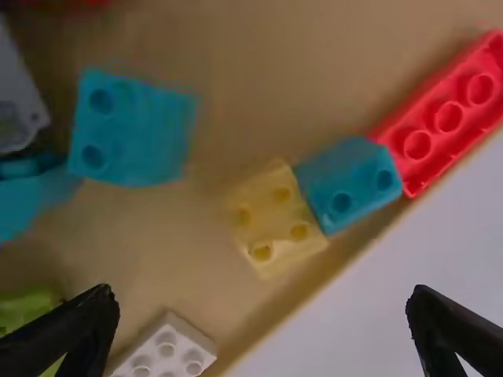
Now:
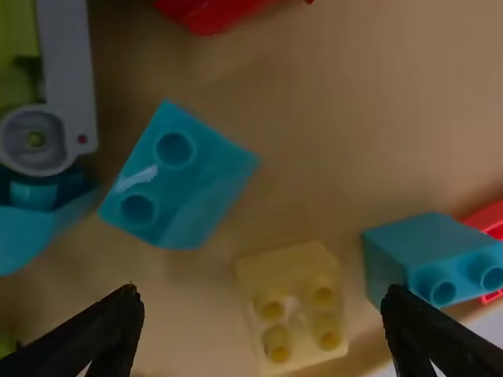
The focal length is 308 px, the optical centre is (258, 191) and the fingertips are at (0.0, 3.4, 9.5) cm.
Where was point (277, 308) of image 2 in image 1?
[245, 214]
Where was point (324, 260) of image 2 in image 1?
[277, 166]
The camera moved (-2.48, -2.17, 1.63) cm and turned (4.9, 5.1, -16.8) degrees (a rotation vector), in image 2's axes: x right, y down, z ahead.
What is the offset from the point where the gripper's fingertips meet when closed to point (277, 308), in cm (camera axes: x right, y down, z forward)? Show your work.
Match in image 1: (245, 214)
Lens distortion: small
Corrected for the turn = (245, 214) rotated by (-4.9, -5.1, 16.8) degrees = (207, 232)
Shift in y = 232 - 308 = -76 px
Pixels from centre = 232 - 191 = 41 px
Depth = (focal length * move down - pixels from centre * move ahead) / shift = (308 * (-2.17) - 41 * 1.63) / (-76) = (-668.36 - 66.83) / (-76) = -735.19 / (-76) = 9.7 cm
Right of the camera = (x - centre x) * depth / focal length = (277 - 258) * 9.7 / 308 = 0.6 cm
Down from the camera = (y - centre y) * depth / focal length = (308 - 191) * 9.7 / 308 = 3.7 cm
Offset = (right, down, depth) - fingertips = (0.6, 3.7, 9.7) - (0.0, 3.4, 9.5) = (0.6, 0.3, 0.2) cm
Would the fingertips close on that exact spot? yes
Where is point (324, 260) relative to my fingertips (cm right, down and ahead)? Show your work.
Match in image 1: (277, 166)
Lens distortion: small
Corrected for the turn = (277, 166) rotated by (-4.9, -5.1, 16.8) degrees = (252, 195)
Shift in x = 252 - 324 = -72 px
Pixels from centre = 252 - 258 = -6 px
Depth = (focal length * move right - pixels from centre * move ahead) / shift = (308 * (-2.48) - (-6) * 1.63) / (-72) = (-763.84 - (-9.78)) / (-72) = -754.06 / (-72) = 10.5 cm
Right of the camera = (x - centre x) * depth / focal length = (324 - 258) * 10.5 / 308 = 2.2 cm
Down from the camera = (y - centre y) * depth / focal length = (260 - 191) * 10.5 / 308 = 2.4 cm
Offset = (right, down, depth) - fingertips = (2.2, 2.4, 10.5) - (0.0, 3.4, 9.5) = (2.2, -1.0, 1.0) cm
Would the fingertips close on that exact spot? maybe
